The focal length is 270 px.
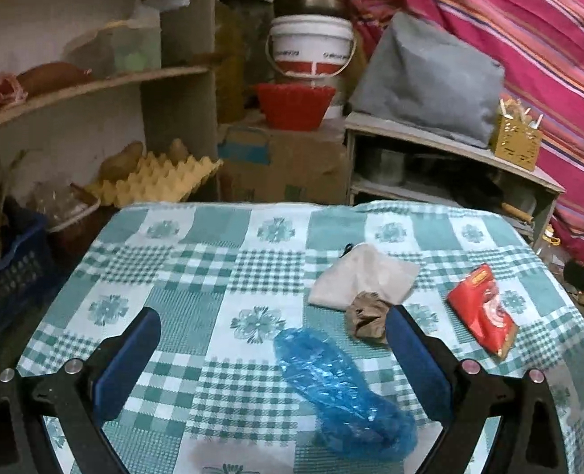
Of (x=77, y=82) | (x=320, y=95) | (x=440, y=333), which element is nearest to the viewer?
(x=440, y=333)

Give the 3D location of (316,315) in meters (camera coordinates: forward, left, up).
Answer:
(0.252, -0.024, -0.074)

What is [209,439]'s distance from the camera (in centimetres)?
14.7

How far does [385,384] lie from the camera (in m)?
0.191

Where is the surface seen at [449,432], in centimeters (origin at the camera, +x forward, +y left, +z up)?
(4.5, -3.8, -4.6)

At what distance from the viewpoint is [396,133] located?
0.670 meters

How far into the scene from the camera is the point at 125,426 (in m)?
0.140

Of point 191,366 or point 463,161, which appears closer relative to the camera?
point 191,366

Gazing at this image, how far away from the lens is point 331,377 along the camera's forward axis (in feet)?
0.539

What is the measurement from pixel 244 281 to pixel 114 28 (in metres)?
0.518

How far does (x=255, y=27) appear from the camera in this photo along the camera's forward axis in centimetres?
79.7

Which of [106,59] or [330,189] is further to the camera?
[330,189]

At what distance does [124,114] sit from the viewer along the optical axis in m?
0.624

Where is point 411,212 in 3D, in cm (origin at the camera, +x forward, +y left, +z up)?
(40.2, -18.8, 3.8)

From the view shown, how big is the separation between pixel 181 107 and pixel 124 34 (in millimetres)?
307

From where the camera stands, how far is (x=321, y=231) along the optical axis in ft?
1.193

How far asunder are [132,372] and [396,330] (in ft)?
0.329

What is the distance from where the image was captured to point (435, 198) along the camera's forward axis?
800 millimetres

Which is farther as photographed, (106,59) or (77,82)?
(106,59)

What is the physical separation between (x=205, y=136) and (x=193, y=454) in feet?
2.324

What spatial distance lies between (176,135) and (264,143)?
263mm

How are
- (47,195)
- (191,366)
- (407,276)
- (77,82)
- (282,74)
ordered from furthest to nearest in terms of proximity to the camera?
(282,74) → (47,195) → (77,82) → (407,276) → (191,366)

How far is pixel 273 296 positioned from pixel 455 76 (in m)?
0.789
